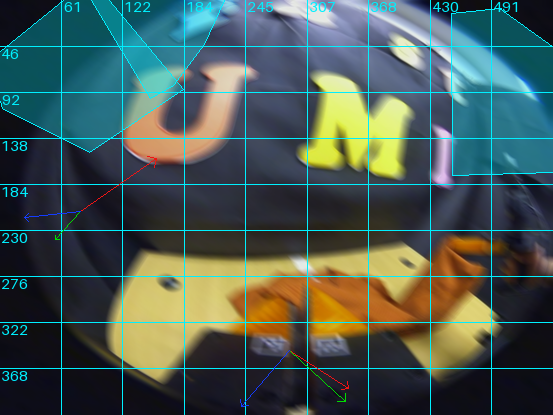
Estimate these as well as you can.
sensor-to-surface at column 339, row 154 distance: 446 mm.
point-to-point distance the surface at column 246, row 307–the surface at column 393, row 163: 625 mm.
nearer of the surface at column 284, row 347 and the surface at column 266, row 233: The surface at column 284, row 347.
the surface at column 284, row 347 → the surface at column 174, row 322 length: 397 mm.
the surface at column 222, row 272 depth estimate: 486 mm.
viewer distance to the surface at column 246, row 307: 366 mm.
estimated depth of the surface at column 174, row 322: 286 mm.
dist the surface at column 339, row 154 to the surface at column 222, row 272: 492 mm.
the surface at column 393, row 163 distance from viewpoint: 485 mm.
